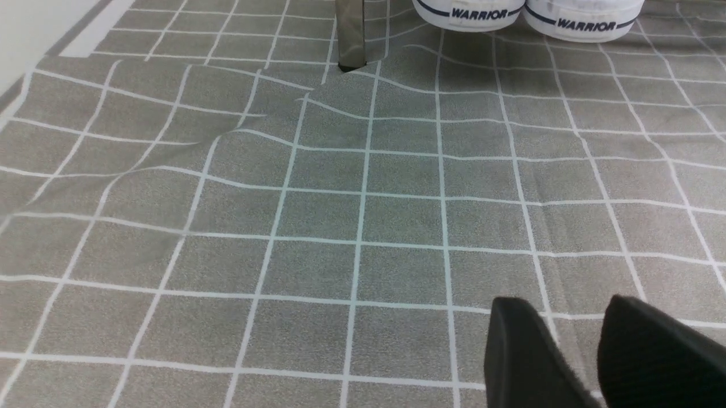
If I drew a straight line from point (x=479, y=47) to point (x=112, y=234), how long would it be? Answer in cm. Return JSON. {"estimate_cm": 31.5}
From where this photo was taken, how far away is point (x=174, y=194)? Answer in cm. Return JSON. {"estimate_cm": 30.3}
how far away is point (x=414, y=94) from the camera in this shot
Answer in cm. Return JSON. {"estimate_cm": 38.8}
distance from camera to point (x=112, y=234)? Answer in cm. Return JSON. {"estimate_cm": 28.3}
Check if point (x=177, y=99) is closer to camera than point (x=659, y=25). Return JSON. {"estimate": true}
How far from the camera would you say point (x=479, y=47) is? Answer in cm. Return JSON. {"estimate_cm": 43.4}
